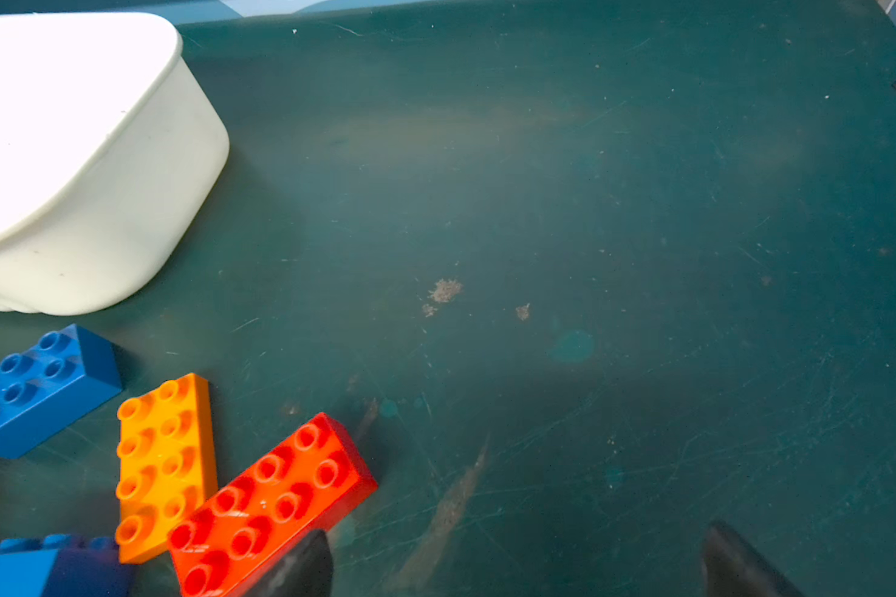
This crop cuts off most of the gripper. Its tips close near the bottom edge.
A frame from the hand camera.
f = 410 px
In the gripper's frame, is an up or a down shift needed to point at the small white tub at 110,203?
up
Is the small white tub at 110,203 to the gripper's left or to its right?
left
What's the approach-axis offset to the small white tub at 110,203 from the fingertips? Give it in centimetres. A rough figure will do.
about 13 cm
